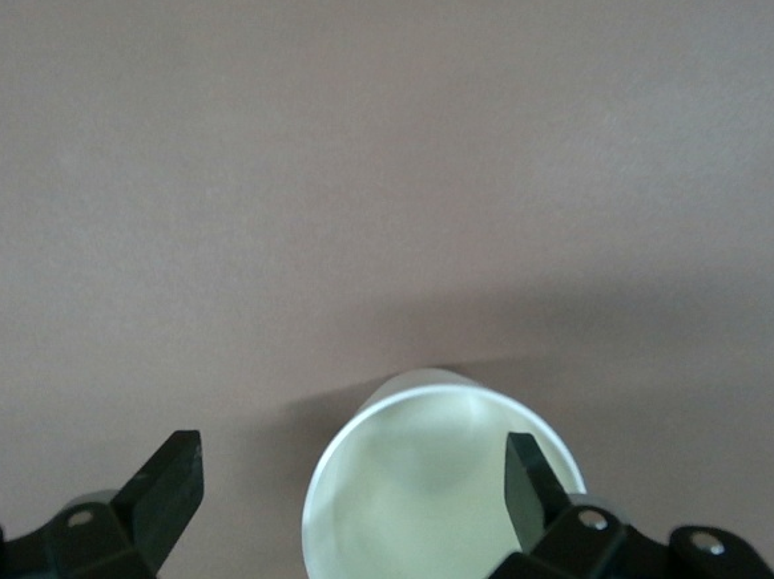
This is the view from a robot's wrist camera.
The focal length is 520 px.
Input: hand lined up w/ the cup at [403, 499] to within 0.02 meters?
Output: No
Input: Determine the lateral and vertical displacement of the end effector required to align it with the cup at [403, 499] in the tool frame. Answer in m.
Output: 0.02 meters to the right; 0.04 meters down
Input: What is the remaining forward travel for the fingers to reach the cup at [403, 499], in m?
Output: 0.04 meters
